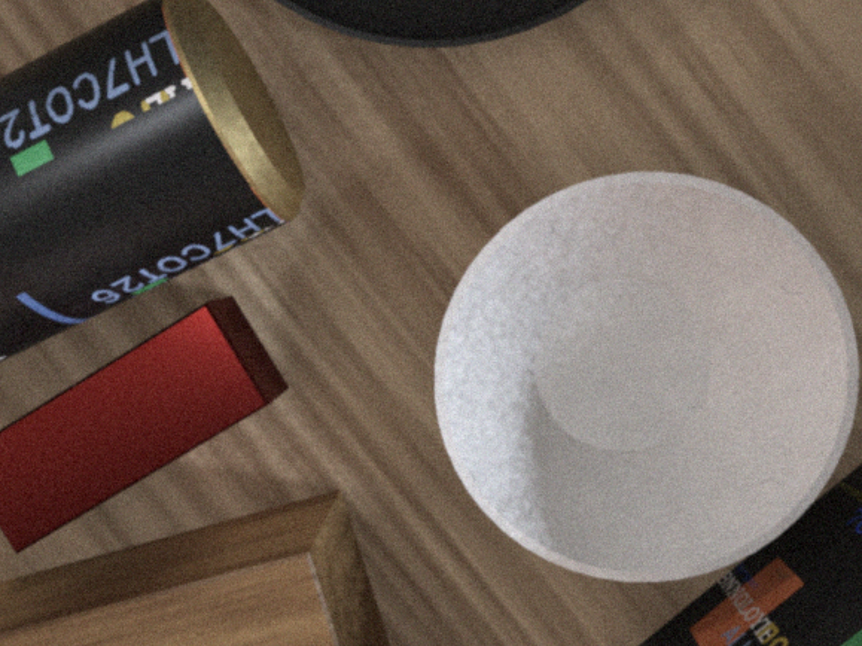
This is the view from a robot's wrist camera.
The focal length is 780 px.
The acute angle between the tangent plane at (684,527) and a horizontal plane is 46°.
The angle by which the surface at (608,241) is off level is 44°.
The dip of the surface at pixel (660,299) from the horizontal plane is 0°.
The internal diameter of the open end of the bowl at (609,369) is 8.5 cm.
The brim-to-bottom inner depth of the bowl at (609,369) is 2.2 cm.
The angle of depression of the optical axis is 83°.
